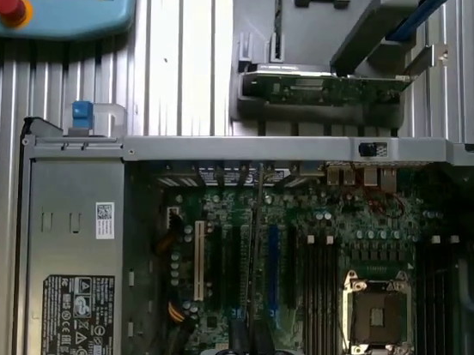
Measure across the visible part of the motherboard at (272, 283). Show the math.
Actual size ~ 31.9 cm
Edge pixels: (169, 284), (455, 282)
Apparent size = sqrt((455 - 169)**2 + (284 - 282)**2) = 286 px
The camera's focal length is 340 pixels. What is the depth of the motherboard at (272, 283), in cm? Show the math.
Distance = focal length * actual size / apparent size = 340 * 31.9 / 286 = 37.9 cm
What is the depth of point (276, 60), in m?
0.380
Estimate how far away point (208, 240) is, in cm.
37.7
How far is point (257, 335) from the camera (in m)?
0.130
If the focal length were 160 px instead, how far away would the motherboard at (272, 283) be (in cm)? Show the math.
Distance = focal length * actual size / apparent size = 160 * 31.9 / 286 = 17.8 cm
